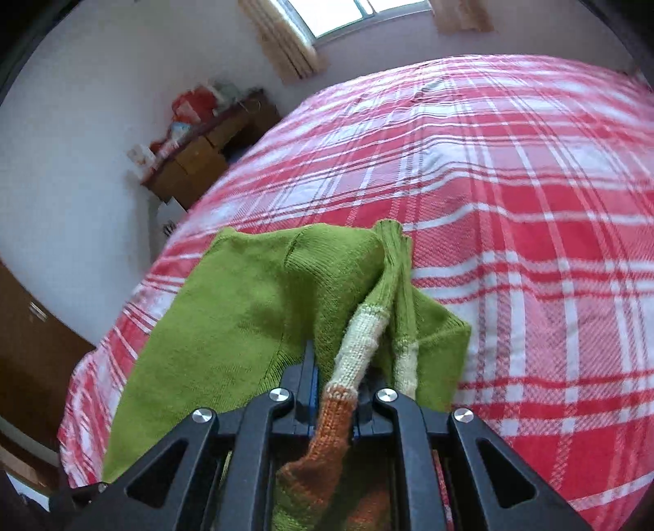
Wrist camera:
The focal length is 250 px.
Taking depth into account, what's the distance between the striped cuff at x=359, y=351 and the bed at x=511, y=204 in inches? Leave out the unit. 5.5
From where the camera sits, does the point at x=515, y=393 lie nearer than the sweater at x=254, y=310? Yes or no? Yes
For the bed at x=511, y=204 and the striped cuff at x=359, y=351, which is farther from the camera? bed
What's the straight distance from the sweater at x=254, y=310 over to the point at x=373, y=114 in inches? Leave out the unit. 15.2
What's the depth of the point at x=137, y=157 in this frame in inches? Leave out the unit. 48.7
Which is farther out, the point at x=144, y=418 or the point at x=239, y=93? point at x=239, y=93
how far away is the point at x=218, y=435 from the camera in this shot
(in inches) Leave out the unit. 2.5
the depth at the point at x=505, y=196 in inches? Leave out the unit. 5.3
